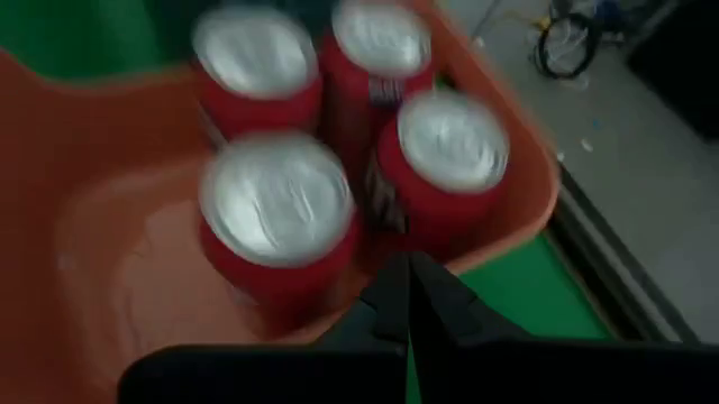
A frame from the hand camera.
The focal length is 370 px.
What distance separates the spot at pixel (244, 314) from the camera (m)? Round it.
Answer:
Around 0.23m.
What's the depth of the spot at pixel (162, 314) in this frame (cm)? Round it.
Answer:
The depth is 22cm.
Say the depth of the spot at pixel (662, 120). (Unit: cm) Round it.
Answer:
About 184cm.
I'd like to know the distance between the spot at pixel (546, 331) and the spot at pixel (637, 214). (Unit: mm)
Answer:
About 1576mm, straight-line.
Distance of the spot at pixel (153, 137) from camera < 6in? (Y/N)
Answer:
N
